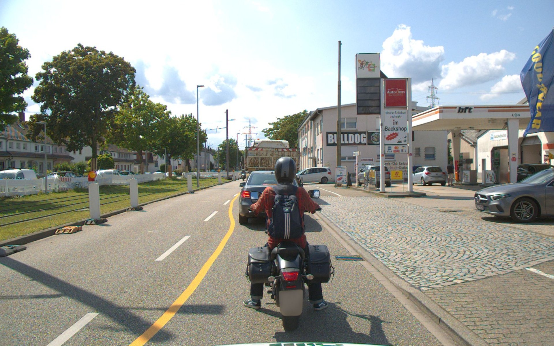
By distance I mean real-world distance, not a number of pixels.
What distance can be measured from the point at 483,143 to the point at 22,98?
1668 inches

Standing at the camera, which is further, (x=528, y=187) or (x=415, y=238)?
(x=528, y=187)

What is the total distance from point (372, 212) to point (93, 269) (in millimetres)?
10348

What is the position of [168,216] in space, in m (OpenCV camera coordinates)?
(-3.81, 1.48, 15.63)

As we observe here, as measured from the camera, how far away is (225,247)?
9.21m

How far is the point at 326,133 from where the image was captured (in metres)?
49.7

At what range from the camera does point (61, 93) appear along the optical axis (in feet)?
130

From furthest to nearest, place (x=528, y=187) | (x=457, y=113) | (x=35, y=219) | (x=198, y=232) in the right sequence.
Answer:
1. (x=457, y=113)
2. (x=35, y=219)
3. (x=528, y=187)
4. (x=198, y=232)

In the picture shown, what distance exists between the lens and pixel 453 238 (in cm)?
967

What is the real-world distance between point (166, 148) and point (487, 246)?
6035cm

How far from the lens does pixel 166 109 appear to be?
62344 mm

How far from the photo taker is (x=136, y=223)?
13907mm

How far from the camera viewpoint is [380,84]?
83.9 feet

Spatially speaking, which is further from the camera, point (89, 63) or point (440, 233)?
point (89, 63)

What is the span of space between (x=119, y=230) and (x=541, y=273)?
9834 millimetres

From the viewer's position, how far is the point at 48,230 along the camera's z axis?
11.9 metres

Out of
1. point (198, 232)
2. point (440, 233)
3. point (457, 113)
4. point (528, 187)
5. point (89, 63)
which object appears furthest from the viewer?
point (89, 63)

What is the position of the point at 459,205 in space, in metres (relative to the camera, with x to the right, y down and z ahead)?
(6.87, 1.29, 17.97)

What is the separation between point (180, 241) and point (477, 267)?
233 inches

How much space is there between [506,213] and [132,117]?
4937cm

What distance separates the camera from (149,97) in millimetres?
61488

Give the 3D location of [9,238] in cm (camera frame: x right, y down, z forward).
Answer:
(-612, 146, 1048)

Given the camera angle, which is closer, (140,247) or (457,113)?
(140,247)
